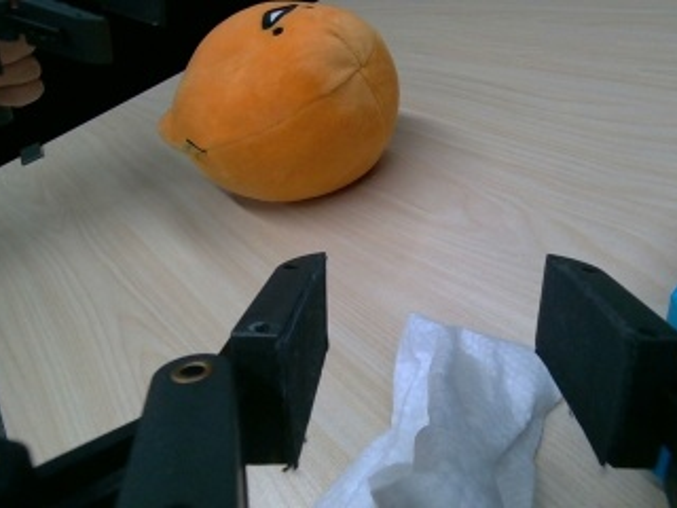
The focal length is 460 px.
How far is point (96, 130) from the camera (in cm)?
49.5
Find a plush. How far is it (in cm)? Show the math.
Location: (282, 115)
Edges: (192, 53), (384, 148)
Apparent span = √((384 − 192)² + (148 − 53)²) = 214 px
Physical span ≈ 11.9 cm
Depth = focal length × physical span ÷ apparent span = 460 × 11.9 ÷ 214 = 25.6 cm
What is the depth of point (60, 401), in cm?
22.6
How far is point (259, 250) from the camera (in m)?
0.274
